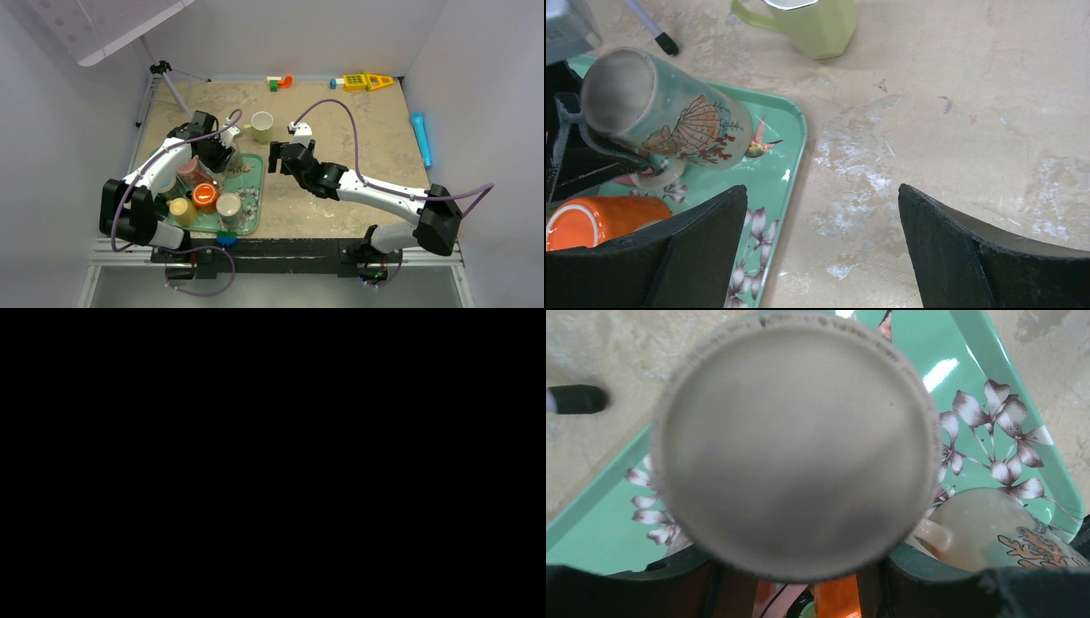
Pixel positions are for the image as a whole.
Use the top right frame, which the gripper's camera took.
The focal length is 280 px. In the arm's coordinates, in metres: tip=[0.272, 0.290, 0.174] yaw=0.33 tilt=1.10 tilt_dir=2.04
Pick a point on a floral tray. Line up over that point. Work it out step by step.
Floral tray: at (786, 154)
Spot straight below the gripper: (859, 220)
Error right in the image: about -0.079 m
Error up in the image: about 0.074 m
Image right, in the arm's axes = (cos(yaw), sin(yaw)) = (cos(0.33), sin(0.33)) = (0.946, 0.324)
Image up, in the arm's axes = (-sin(yaw), cos(yaw)) = (-0.324, 0.946)
Move = error right * image right + error up * image up = -0.079 * (0.946, 0.324) + 0.074 * (-0.324, 0.946) = (-0.099, 0.044) m
Goal = tip + move = (0.272, 0.290) + (-0.099, 0.044) = (0.173, 0.334) m
Distance to move = sqrt((-0.099)^2 + 0.044^2) = 0.108 m
Lined up already (within 0.02 m)? 0.108 >= 0.02, so no
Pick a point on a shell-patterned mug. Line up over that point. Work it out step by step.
Shell-patterned mug: at (684, 131)
Spot straight below the gripper: (859, 220)
Error right in the image: about -0.134 m
Error up in the image: about 0.071 m
Image right, in the arm's axes = (cos(yaw), sin(yaw)) = (cos(0.33), sin(0.33)) = (0.946, 0.324)
Image up, in the arm's axes = (-sin(yaw), cos(yaw)) = (-0.324, 0.946)
Move = error right * image right + error up * image up = -0.134 * (0.946, 0.324) + 0.071 * (-0.324, 0.946) = (-0.150, 0.024) m
Goal = tip + move = (0.272, 0.290) + (-0.150, 0.024) = (0.122, 0.314) m
Distance to move = sqrt((-0.150)^2 + 0.024^2) = 0.152 m
Lined up already (within 0.02 m)? 0.152 >= 0.02, so no
